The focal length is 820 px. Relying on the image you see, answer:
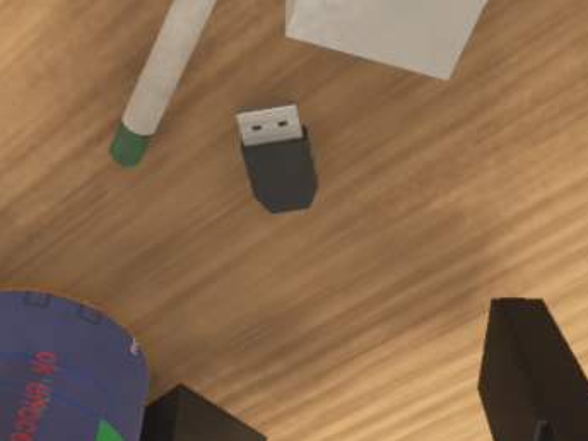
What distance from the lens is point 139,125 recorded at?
0.189 metres

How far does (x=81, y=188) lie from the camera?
211mm

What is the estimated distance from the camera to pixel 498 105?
7.71 inches

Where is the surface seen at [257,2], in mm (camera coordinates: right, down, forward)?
(-8, -48, 179)

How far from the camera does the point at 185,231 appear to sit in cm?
22.0

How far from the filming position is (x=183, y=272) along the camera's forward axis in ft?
0.755

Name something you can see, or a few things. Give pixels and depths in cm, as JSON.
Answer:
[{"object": "plug", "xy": [277, 156], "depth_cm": 19.4}]

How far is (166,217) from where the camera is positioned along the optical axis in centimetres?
21.7

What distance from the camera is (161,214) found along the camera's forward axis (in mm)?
217

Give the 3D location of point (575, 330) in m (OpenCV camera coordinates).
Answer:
(0.082, 0.032, 0.245)

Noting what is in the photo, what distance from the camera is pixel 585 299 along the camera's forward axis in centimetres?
23.7
